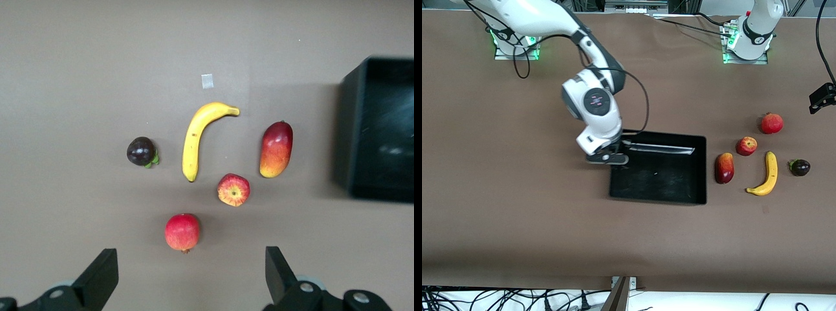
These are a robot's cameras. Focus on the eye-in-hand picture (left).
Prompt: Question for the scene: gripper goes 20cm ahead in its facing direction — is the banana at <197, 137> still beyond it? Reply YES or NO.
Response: YES

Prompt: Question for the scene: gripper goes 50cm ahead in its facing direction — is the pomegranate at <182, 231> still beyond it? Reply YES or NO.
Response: NO

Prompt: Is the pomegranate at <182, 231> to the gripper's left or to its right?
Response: left

